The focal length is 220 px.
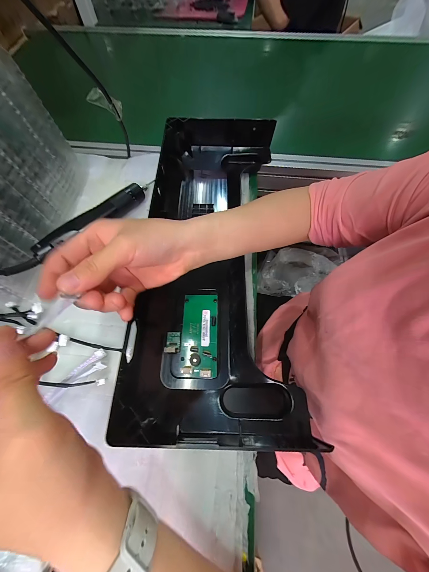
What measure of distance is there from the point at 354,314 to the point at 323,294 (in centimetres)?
5.5

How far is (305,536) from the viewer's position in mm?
795

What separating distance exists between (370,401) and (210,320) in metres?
0.185

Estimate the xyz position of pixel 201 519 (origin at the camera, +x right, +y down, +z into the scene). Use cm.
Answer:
(-1.3, 22.9, 21.8)

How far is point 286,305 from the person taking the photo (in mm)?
463

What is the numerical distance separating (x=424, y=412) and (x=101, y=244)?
26.8 centimetres

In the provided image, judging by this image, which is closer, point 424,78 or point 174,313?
point 174,313

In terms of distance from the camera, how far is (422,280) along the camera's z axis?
0.166 m

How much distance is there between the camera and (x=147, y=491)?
0.233 m

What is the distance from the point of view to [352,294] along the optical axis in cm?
22.2

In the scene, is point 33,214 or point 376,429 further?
point 33,214

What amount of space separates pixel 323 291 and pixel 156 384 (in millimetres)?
236

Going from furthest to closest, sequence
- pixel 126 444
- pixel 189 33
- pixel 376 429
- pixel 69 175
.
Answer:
pixel 189 33 > pixel 69 175 > pixel 126 444 > pixel 376 429

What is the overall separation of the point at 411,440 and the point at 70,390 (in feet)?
1.092

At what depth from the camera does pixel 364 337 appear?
0.200m

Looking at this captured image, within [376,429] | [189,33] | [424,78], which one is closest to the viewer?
[376,429]

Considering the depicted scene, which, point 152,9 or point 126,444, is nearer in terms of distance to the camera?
point 126,444

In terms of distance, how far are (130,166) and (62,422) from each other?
18.78 inches

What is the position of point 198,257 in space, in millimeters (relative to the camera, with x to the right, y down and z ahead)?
(-16, -29, 221)

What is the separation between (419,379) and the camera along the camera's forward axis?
0.154m

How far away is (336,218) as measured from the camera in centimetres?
27.2

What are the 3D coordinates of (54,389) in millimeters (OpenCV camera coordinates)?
(-192, 124, 265)

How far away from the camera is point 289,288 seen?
31.10 inches
